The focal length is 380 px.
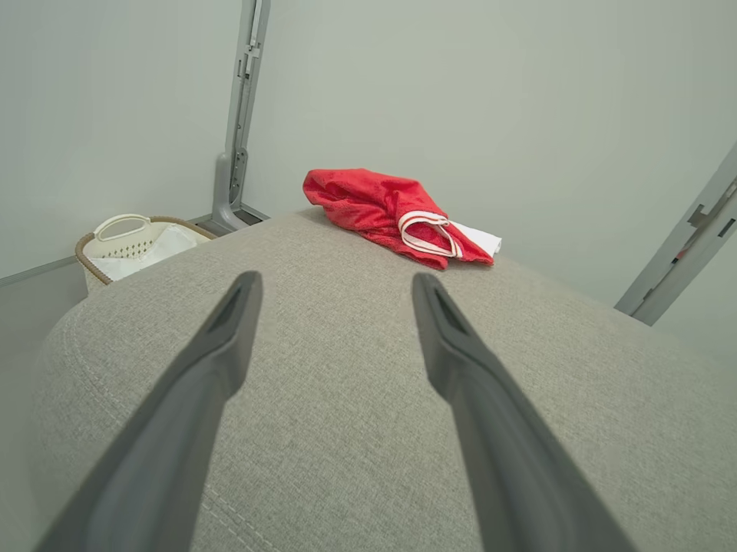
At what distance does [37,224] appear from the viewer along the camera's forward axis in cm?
56.5

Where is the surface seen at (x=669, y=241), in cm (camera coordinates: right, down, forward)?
(54.7, -6.3, 72.3)

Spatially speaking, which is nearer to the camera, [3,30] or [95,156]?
[3,30]

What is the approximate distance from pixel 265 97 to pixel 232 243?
0.705m

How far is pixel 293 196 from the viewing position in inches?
39.51

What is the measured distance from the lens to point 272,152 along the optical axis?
97.7 cm

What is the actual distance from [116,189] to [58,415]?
0.594 meters

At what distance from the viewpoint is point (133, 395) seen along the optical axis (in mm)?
221

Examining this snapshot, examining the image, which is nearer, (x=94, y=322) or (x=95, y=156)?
(x=94, y=322)

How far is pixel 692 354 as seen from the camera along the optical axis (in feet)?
1.545

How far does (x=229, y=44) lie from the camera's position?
2.455 feet

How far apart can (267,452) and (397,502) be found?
0.080 metres

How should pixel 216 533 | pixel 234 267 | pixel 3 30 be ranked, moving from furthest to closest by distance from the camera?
1. pixel 3 30
2. pixel 234 267
3. pixel 216 533

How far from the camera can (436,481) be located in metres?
0.233

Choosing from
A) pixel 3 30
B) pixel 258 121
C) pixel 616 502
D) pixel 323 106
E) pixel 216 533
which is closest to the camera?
pixel 216 533

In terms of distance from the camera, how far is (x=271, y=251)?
0.379m

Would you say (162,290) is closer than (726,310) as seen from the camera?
Yes

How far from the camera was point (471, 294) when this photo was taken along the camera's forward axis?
0.412 metres

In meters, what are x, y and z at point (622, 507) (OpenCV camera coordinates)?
(0.162, 0.148, 0.252)

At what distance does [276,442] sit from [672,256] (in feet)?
2.644

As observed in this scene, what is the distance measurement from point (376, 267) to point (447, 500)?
0.230 meters

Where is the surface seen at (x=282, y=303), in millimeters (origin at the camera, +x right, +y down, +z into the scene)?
(-73, 23, 313)

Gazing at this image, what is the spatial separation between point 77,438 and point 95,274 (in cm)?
42.4
